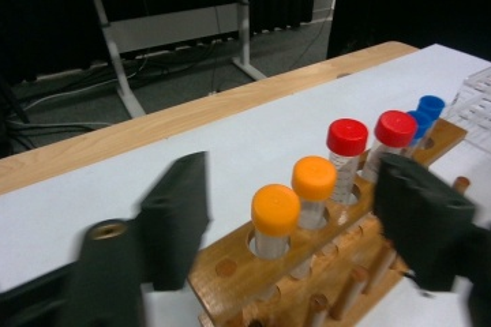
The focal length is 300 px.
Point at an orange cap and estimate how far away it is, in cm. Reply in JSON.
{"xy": [276, 209], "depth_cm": 12.9}
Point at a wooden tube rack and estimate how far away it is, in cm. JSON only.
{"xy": [231, 275], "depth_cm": 14.3}
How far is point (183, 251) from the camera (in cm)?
7.8
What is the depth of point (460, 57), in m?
0.576
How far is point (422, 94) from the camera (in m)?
0.461
